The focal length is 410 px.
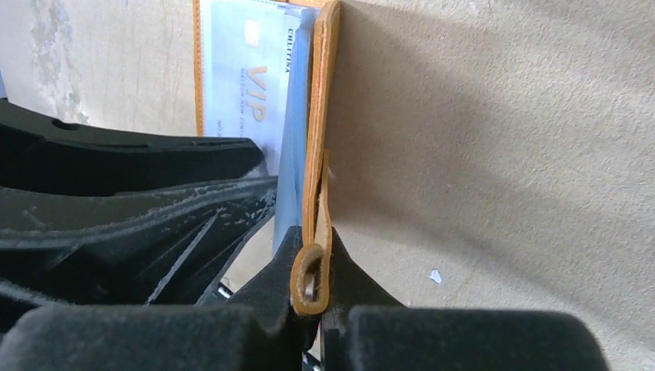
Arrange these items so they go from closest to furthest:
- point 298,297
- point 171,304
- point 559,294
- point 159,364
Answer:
point 159,364 < point 298,297 < point 559,294 < point 171,304

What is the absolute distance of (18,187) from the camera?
136 millimetres

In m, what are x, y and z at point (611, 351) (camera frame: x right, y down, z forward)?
(0.091, 0.053, 0.130)

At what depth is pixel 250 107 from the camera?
0.617ft

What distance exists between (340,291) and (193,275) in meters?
0.085

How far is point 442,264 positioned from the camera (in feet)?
0.530

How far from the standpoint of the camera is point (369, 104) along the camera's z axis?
16.1cm

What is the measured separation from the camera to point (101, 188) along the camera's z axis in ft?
0.502

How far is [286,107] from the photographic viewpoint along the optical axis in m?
0.166

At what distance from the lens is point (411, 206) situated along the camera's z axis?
0.163 m

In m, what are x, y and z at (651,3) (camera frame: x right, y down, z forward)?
(0.079, -0.044, 0.100)

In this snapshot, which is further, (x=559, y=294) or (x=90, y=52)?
(x=90, y=52)

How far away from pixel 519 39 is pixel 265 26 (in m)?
0.097

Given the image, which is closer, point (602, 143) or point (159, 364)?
point (159, 364)

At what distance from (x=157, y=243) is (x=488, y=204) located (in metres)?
0.114

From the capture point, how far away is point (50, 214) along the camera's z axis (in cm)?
10.9

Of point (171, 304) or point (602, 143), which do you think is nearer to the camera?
point (602, 143)

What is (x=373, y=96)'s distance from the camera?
159mm

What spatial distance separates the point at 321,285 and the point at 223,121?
0.137 meters

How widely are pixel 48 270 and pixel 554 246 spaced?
0.152 meters

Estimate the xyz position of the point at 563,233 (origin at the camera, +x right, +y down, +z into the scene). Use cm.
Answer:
(7.5, 1.5, 12.9)

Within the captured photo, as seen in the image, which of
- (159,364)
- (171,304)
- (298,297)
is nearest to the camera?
(159,364)

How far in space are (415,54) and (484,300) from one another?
0.095m
